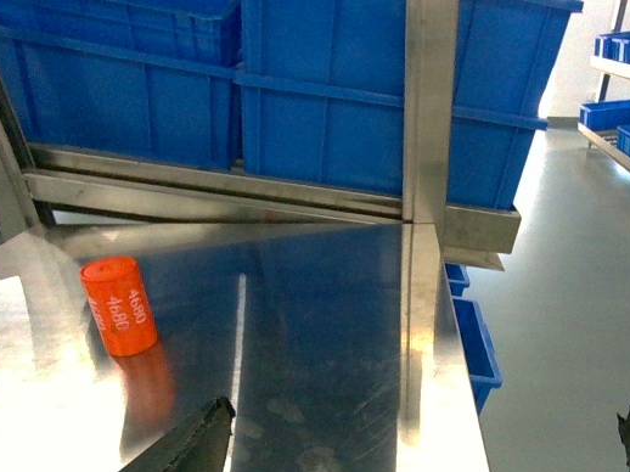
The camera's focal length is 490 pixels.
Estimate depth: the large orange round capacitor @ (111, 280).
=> 0.422 m
